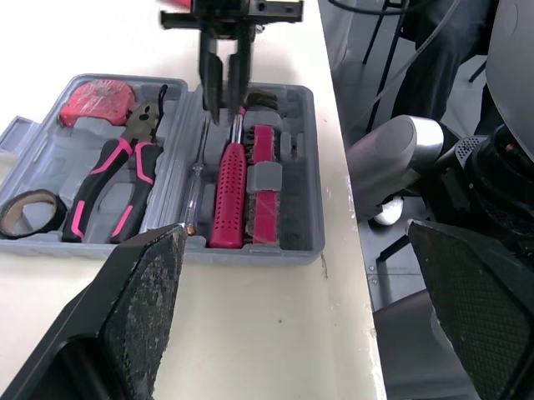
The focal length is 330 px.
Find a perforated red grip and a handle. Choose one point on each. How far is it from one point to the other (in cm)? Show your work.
Perforated red grip: at (227, 233), depth ≈ 23.1 cm
Handle: at (115, 153), depth ≈ 27.3 cm
Offset across the image ≈ 11.6 cm
Depth offset = 27.3 - 23.1 = 4.2 cm
Total distance = sqrt(offset across the image^2 + depth offset^2) = sqrt(11.6^2 + 4.2^2) = 12.3 cm
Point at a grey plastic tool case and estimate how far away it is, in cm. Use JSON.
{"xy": [58, 156], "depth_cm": 27.4}
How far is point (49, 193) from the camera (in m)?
0.245
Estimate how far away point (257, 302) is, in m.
0.220
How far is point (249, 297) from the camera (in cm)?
22.2
